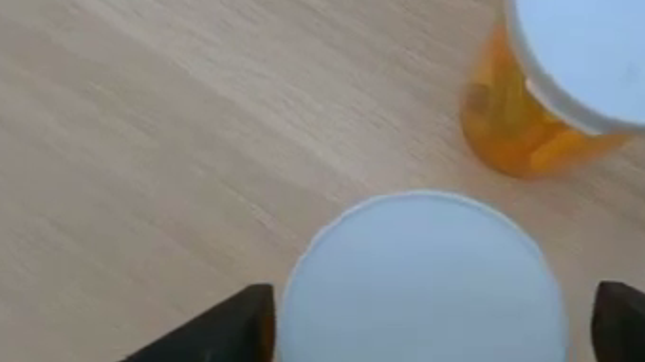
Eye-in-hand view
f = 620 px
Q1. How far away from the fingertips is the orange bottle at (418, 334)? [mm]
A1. 16 millimeters away.

